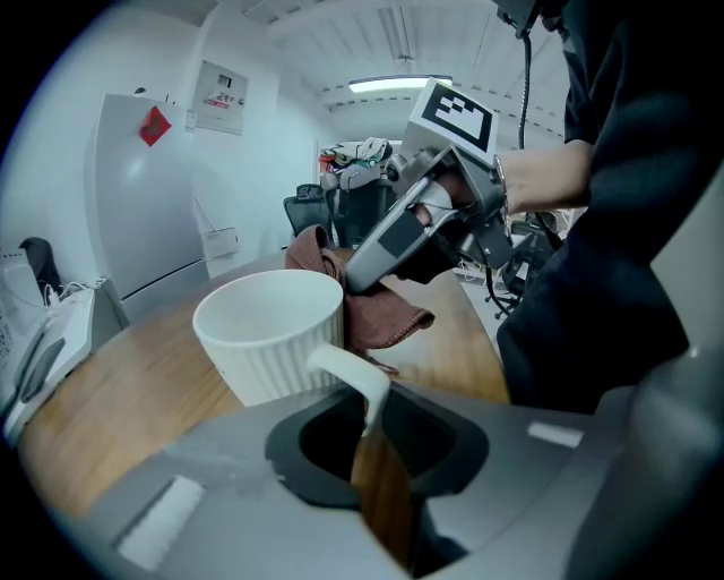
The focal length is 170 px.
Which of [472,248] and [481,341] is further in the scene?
[481,341]

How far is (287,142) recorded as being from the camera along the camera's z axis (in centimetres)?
144.4

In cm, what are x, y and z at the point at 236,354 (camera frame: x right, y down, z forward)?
(-6.3, 3.0, 7.0)

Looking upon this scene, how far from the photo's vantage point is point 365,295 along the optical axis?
13.7 centimetres

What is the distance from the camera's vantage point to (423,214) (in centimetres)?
10.8

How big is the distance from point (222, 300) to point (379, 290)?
0.120 metres

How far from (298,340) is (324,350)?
0.016 m

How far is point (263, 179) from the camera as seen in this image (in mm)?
1313

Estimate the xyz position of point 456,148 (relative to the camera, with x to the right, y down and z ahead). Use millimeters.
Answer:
(58, -93, 83)

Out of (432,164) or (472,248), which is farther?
(472,248)

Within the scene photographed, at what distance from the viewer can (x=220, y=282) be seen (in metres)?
0.333

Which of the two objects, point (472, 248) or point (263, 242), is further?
point (263, 242)

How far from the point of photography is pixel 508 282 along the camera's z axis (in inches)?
57.15

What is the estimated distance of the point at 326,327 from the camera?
0.087m

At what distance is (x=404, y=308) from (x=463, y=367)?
109mm

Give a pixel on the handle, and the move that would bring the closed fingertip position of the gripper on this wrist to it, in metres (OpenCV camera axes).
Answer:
(352,375), offset (-0.015, -0.011, -0.028)

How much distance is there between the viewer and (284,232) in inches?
70.43

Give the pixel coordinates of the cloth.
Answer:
(368, 309)

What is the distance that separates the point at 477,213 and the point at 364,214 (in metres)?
0.961
